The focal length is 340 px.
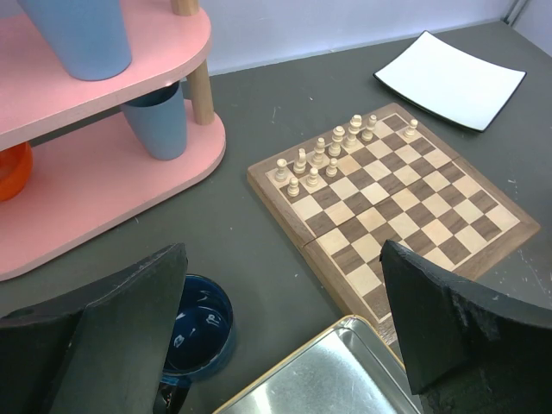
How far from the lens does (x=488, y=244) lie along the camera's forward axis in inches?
16.66

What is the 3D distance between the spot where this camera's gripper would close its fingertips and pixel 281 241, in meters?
0.29

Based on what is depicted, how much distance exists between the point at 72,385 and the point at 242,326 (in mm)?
324

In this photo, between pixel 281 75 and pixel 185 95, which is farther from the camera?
pixel 281 75

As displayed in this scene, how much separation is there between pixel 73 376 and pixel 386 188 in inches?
17.34

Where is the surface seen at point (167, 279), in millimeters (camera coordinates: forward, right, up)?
(127, -42, -27)

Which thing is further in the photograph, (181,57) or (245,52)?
(245,52)

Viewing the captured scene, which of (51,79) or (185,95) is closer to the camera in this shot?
(51,79)

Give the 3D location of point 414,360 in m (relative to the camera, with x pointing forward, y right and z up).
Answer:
(0.112, 0.045, -0.051)

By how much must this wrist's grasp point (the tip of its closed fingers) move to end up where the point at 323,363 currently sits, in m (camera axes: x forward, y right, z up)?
(0.209, 0.044, -0.147)

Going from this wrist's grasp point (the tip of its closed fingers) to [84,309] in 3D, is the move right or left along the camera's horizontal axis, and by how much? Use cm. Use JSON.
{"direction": "left", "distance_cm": 4.6}

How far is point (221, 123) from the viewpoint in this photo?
516mm

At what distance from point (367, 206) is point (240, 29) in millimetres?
411

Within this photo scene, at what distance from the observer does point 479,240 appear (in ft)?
1.40

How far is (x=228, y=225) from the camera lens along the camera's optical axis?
1.483 ft

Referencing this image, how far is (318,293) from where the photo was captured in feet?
1.33

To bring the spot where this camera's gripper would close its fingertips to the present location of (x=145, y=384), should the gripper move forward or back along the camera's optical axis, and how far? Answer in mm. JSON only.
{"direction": "back", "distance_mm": 42}

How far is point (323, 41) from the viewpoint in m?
0.70

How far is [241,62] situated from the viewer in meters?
0.66

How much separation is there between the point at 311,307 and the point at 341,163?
0.21 m

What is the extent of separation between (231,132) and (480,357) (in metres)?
0.51

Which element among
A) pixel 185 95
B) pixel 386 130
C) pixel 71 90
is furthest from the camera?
pixel 185 95

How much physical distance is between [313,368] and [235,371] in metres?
0.08

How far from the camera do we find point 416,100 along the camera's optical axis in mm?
584

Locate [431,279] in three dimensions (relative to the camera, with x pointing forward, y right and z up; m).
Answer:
(0.099, 0.045, -0.021)

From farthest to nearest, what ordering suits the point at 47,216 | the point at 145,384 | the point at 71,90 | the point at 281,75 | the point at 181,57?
the point at 281,75 > the point at 47,216 > the point at 181,57 > the point at 71,90 > the point at 145,384

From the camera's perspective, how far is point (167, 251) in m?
0.13
